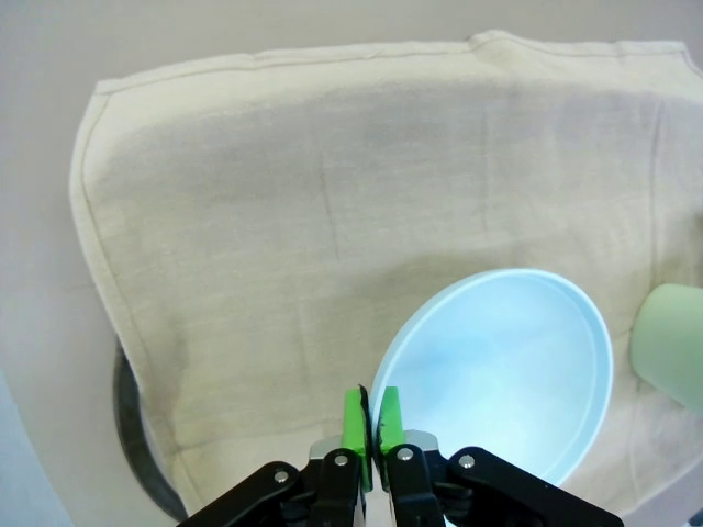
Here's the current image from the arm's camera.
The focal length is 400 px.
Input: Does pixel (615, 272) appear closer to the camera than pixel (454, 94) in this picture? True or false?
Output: false
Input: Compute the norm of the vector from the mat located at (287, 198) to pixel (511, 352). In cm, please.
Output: Best guess: 11.8 cm.
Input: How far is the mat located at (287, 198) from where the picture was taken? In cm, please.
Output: Approximately 16.9 cm.
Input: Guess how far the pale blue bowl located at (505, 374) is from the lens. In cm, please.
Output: It's roughly 16.3 cm from the lens.
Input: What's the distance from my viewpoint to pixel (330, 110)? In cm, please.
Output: About 16.5 cm.
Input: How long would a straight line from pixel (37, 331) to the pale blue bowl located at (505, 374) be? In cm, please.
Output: Estimated: 22.6 cm.
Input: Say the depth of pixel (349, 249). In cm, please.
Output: It's about 18.0 cm away.
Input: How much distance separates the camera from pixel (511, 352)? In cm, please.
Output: I'd estimate 16.0 cm.
